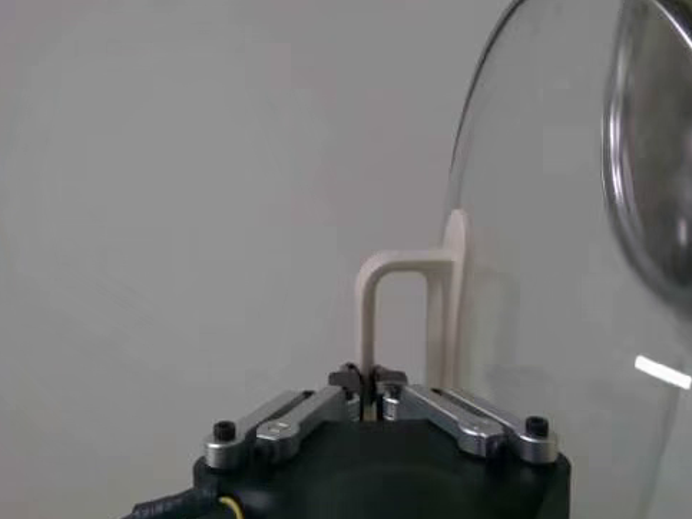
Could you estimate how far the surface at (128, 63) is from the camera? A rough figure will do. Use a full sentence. The surface at (128, 63) has a depth from the camera of 54 cm.
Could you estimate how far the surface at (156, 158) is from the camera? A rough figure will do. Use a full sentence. The surface at (156, 158) has a depth from the camera of 55 cm.
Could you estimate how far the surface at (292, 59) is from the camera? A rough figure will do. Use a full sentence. The surface at (292, 59) has a depth from the camera of 53 cm.
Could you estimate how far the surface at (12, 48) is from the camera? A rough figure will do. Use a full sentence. The surface at (12, 48) has a depth from the camera of 54 cm.
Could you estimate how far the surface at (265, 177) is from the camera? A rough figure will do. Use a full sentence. The surface at (265, 177) has a depth from the camera of 55 cm.
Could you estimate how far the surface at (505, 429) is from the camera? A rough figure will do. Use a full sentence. The surface at (505, 429) has a depth from the camera of 16 cm.
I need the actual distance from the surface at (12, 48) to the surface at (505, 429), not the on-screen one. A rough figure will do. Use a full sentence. The surface at (505, 429) lies at a distance from the surface at (12, 48) of about 65 cm.
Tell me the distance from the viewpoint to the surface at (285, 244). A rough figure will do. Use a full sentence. Looking through the camera, the surface at (285, 244) is about 56 cm away.
